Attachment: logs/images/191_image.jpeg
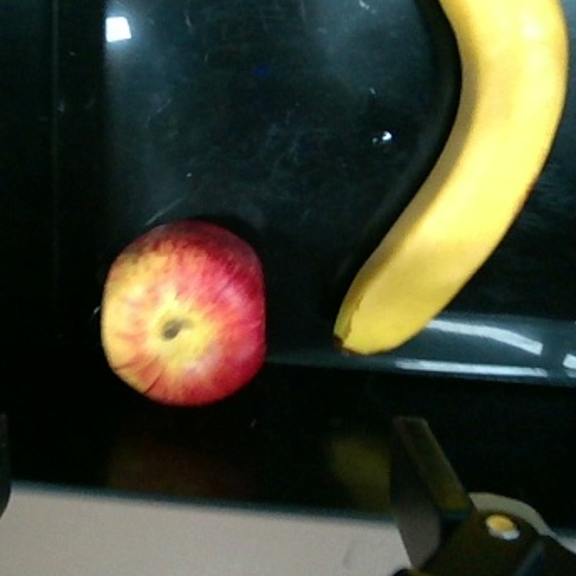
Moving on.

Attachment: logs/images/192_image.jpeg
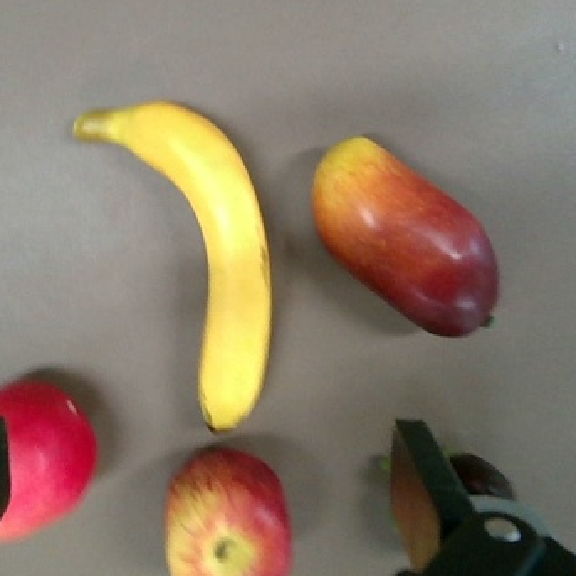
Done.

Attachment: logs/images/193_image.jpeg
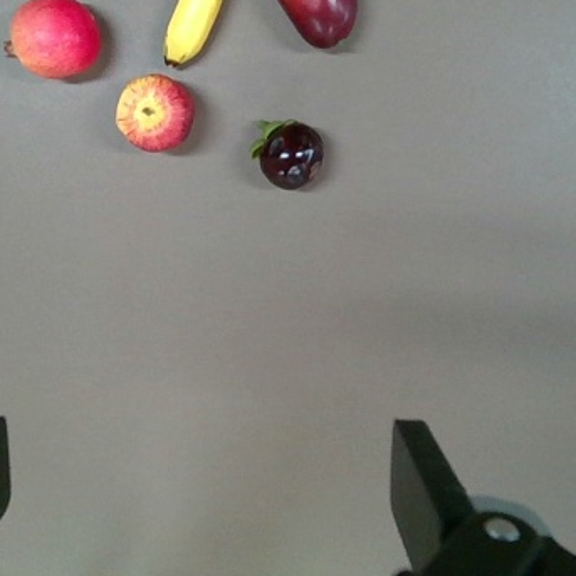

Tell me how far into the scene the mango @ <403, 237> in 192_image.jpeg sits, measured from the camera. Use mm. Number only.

322

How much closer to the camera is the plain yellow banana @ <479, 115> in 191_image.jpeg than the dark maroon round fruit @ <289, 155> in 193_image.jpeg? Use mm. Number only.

326

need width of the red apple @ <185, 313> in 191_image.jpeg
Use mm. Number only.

63

